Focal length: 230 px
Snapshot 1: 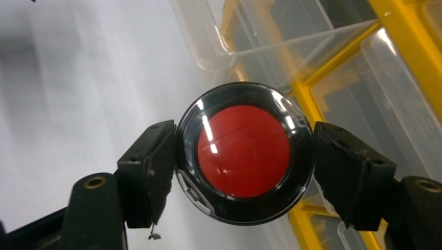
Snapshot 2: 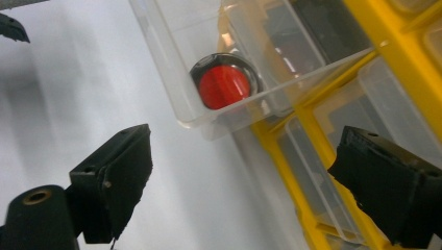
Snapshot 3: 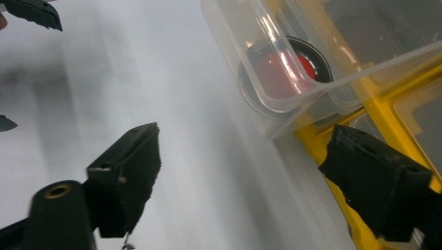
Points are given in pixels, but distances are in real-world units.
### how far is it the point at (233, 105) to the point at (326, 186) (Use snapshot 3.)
14 centimetres

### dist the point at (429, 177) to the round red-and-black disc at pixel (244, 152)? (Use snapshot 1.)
12 centimetres

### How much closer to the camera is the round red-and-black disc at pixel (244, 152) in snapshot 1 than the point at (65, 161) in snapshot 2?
19 centimetres

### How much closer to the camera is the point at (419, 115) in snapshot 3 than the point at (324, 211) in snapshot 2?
9 centimetres

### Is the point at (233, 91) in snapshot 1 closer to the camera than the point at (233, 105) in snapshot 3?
yes

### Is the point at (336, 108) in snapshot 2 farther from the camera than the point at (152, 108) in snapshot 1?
no

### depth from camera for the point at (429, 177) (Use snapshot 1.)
13 centimetres

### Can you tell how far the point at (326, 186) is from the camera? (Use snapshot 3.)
25 centimetres

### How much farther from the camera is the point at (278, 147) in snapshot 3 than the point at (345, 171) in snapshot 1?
19 centimetres

